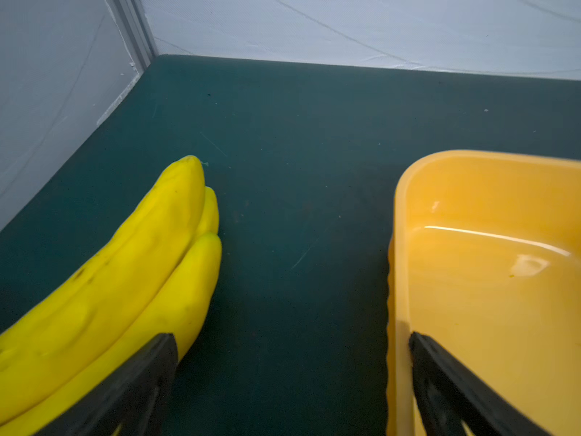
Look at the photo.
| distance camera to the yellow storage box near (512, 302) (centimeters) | 16.1 |
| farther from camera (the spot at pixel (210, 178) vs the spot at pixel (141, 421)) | spot at pixel (210, 178) |
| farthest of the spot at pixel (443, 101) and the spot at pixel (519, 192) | spot at pixel (443, 101) |
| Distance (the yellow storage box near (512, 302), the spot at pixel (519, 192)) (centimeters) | 6.8 |
